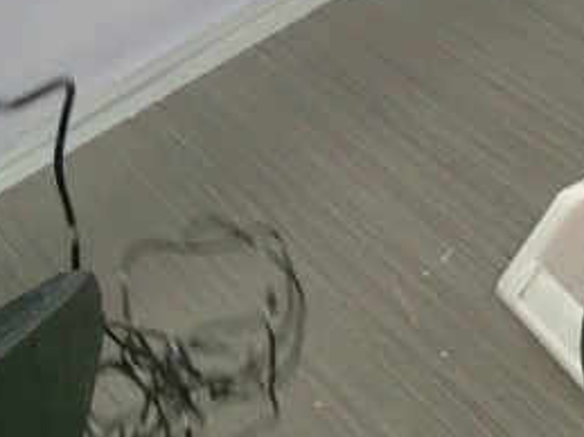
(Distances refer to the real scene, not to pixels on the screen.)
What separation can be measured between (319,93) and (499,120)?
0.420 ft

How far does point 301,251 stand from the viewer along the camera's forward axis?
0.595 meters

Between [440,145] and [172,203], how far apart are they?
0.178 meters

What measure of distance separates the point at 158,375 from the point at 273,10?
0.354 meters

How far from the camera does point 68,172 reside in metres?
0.667

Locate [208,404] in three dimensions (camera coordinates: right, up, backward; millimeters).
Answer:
(-44, -100, -536)

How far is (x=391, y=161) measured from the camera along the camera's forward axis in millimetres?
632

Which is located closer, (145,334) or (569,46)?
(145,334)

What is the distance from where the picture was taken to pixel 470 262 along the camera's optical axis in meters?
0.570

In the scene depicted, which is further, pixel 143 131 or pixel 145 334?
pixel 143 131

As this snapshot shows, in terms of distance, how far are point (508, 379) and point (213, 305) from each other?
17.6 cm

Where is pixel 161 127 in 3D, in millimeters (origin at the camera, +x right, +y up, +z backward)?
(-89, 64, -683)

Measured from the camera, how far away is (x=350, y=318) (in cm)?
55.7

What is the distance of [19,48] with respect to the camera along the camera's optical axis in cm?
72.0

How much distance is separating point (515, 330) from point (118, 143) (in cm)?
30.5

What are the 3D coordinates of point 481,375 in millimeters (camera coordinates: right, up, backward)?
(102, -84, -521)

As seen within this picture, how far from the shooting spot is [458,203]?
0.599 metres

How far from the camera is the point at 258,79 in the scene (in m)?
0.702

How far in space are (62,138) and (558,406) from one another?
38.9 cm

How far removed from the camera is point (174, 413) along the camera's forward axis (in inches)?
21.07
